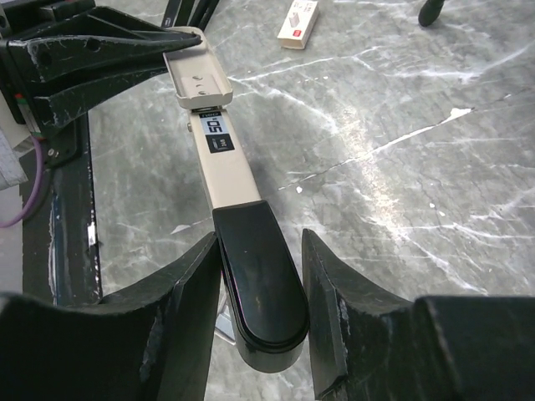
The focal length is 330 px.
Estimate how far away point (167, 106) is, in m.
0.42
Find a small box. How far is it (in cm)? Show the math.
Pixel: (302, 17)
Endpoints: (285, 18), (312, 29)
Size in the image = √((312 - 285)² + (29 - 18)²) = 29 px
Real size ≈ 3.4 cm
Distance from the camera = focal length · real size / size in the image = 330 · 3.4 / 29 = 38.7 cm
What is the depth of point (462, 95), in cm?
30.1
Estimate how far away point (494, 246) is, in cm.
26.1
